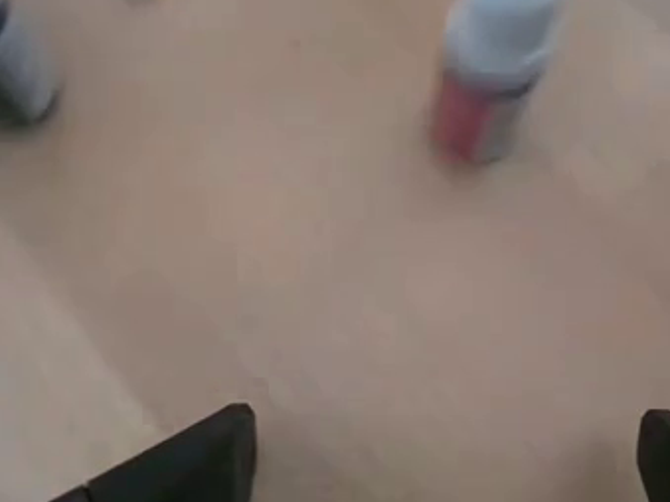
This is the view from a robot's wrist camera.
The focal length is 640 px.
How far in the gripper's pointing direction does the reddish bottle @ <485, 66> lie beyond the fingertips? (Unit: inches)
0.6 in
